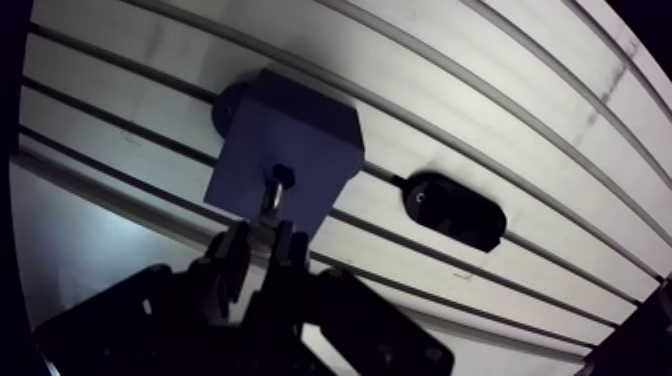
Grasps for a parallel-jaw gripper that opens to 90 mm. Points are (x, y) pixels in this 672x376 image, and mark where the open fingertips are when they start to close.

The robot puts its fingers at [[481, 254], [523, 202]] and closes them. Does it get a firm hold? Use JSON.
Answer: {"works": false, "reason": "slips"}

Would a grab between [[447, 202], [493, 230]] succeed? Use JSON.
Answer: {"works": false, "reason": "finger_hits_object"}

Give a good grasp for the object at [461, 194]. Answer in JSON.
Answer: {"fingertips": [[450, 244], [476, 178]]}

